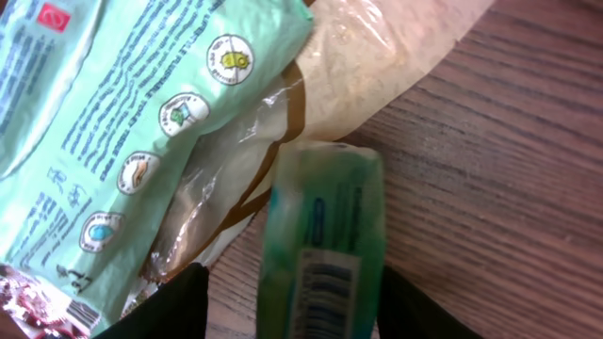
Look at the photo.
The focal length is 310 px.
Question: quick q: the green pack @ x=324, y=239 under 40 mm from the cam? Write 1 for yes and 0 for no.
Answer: 0

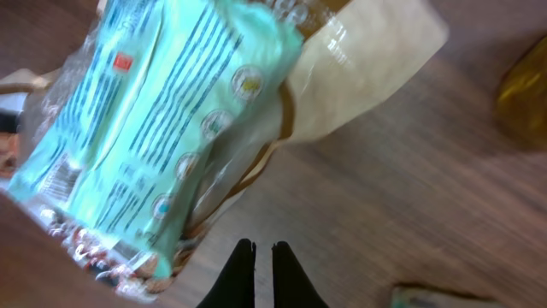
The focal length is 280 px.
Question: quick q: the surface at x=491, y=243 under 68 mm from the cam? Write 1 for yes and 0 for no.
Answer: 0

